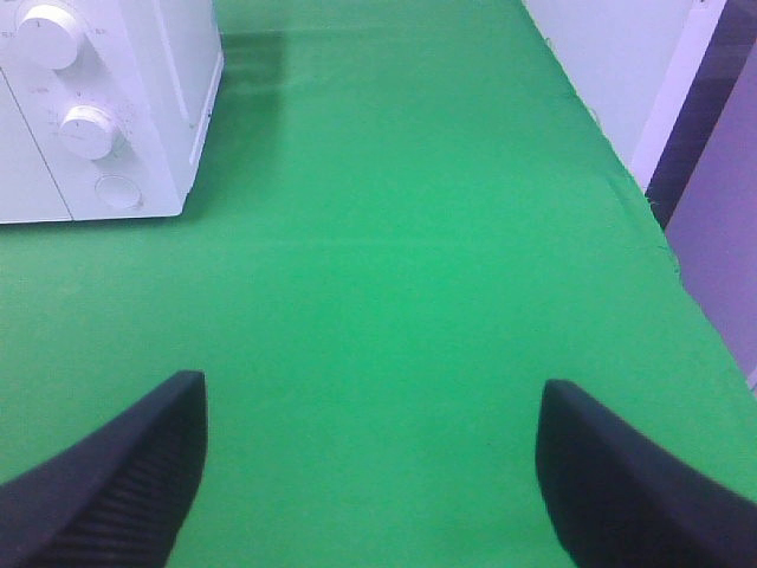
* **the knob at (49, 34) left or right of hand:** left
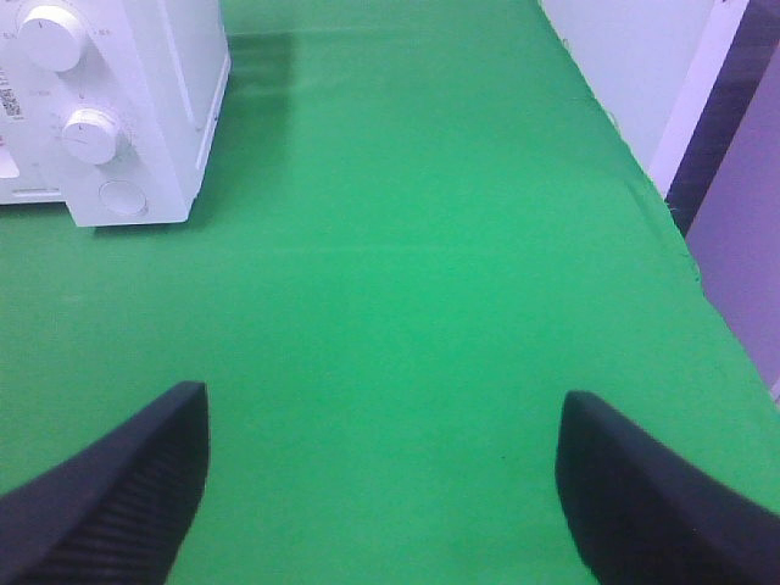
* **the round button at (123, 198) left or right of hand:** left
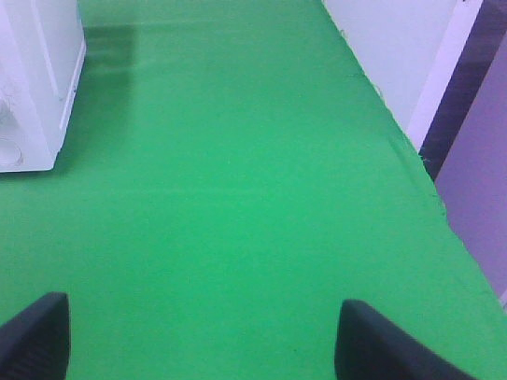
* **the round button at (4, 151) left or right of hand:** left
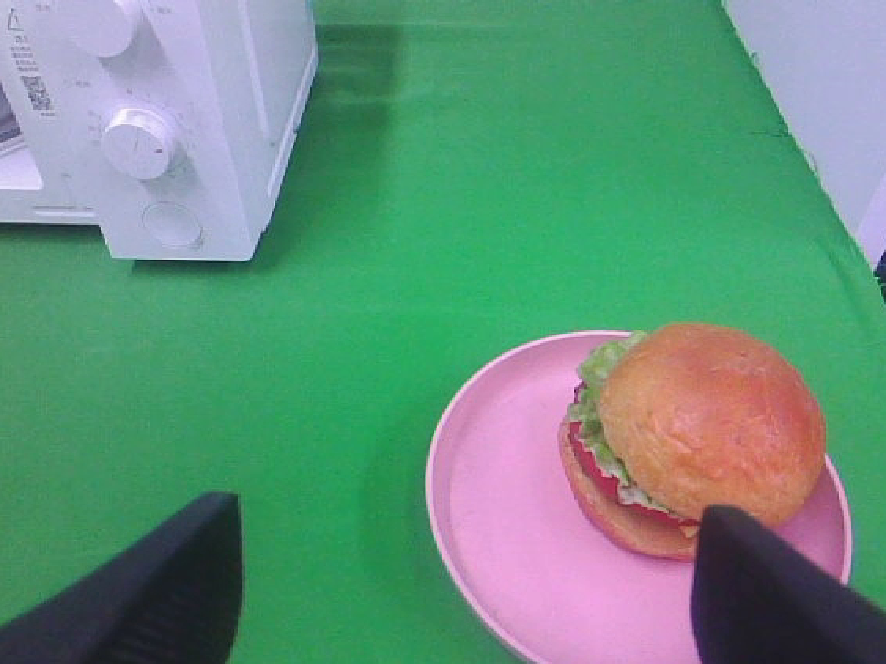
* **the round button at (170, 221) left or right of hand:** left
